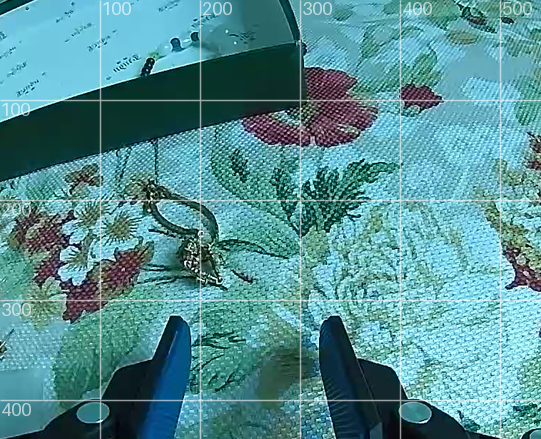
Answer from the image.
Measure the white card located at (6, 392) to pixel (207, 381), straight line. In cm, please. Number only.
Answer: 7.7
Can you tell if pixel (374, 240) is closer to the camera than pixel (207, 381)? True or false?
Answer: false
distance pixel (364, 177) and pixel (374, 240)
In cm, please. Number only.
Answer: 3.1
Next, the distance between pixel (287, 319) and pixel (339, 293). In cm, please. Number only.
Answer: 1.9
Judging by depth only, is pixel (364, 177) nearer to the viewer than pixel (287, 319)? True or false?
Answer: false
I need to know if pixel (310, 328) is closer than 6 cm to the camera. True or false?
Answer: false
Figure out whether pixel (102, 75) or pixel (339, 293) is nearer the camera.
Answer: pixel (339, 293)
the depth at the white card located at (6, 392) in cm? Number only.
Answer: 13.0
